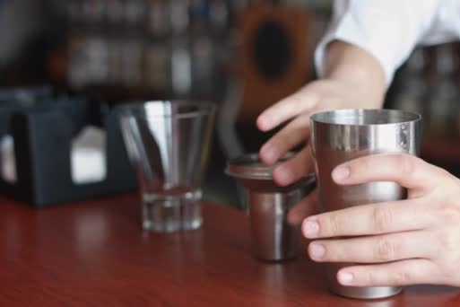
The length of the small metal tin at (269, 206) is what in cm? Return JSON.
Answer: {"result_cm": 8.0}
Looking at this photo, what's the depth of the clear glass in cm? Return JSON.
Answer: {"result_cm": 93.9}
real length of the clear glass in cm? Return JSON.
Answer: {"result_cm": 10.5}
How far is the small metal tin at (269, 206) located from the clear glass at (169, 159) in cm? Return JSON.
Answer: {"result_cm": 13.0}
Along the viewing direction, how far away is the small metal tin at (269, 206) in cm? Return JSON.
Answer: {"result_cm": 84.3}
